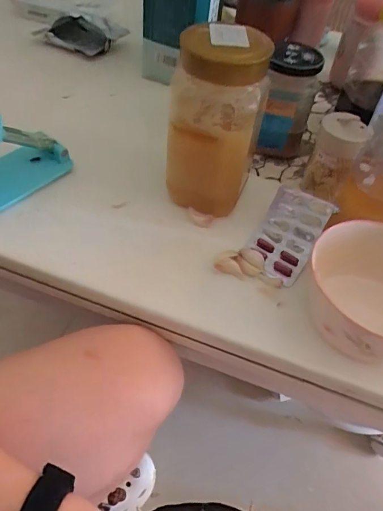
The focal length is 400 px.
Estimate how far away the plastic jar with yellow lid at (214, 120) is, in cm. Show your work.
Opposite edges: (232, 24), (197, 212)
Real size ≈ 17.8 cm
Size in the image = sqrt((232 - 197)^2 + (212 - 24)^2) = 191 px
Distance from the camera = focal length * real size / size in the image = 400 * 17.8 / 191 = 37.3 cm
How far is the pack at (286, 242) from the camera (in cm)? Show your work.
Opposite edges: (312, 195), (267, 275)
Real size ≈ 8.7 cm
Size in the image = sqrt((312 - 267)^2 + (275 - 195)^2) = 92 px
Distance from the camera = focal length * real size / size in the image = 400 * 8.7 / 92 = 37.8 cm
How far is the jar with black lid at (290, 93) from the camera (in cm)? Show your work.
Opposite edges: (301, 43), (272, 157)
Real size ≈ 13.2 cm
Size in the image = sqrt((301 - 272)^2 + (157 - 43)^2) = 118 px
Distance from the camera = focal length * real size / size in the image = 400 * 13.2 / 118 = 44.7 cm
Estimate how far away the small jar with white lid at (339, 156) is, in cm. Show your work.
Opposite edges: (352, 114), (314, 195)
Real size ≈ 9.5 cm
Size in the image = sqrt((352 - 314)^2 + (195 - 114)^2) = 89 px
Distance from the camera = focal length * real size / size in the image = 400 * 9.5 / 89 = 42.7 cm
